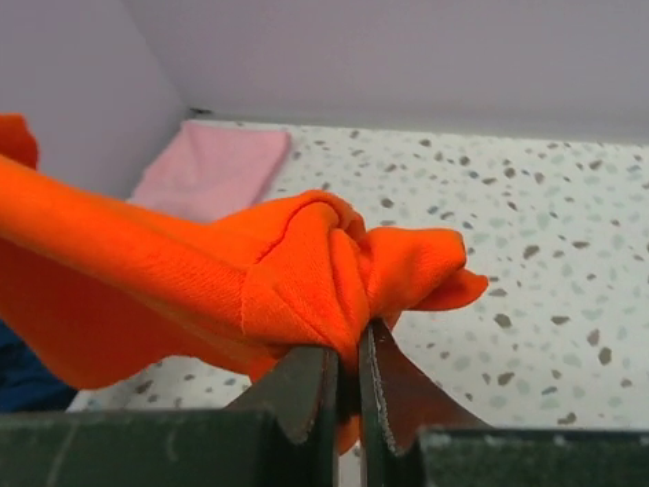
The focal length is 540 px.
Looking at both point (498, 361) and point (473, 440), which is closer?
point (473, 440)

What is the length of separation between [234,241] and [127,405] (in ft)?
2.13

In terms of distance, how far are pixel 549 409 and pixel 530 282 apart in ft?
0.51

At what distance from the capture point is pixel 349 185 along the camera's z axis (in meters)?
0.83

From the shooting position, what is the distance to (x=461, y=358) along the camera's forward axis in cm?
59.9

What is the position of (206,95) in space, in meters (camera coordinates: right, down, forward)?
(-0.228, -0.288, 1.071)

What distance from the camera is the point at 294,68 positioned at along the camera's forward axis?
90.3cm

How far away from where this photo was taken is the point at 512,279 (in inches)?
25.13

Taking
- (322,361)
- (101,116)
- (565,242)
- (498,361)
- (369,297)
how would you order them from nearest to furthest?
1. (322,361)
2. (369,297)
3. (498,361)
4. (565,242)
5. (101,116)

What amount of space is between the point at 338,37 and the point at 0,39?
495 mm

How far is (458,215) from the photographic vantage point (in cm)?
72.4

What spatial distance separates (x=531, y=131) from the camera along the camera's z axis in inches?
30.49

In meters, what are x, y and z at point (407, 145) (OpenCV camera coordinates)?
(0.130, -0.153, 0.841)

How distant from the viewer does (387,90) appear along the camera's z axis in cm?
85.3

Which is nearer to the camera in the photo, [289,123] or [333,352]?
[333,352]

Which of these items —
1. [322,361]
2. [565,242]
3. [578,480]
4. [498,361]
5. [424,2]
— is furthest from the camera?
[424,2]

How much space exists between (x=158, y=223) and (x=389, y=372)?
81 mm

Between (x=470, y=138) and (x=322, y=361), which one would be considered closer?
(x=322, y=361)

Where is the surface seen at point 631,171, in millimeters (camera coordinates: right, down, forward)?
(397, -93, 675)

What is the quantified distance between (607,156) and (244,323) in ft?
2.34

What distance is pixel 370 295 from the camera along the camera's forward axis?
128 mm

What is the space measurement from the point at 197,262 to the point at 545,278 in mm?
569

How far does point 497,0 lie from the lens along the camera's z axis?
656 millimetres
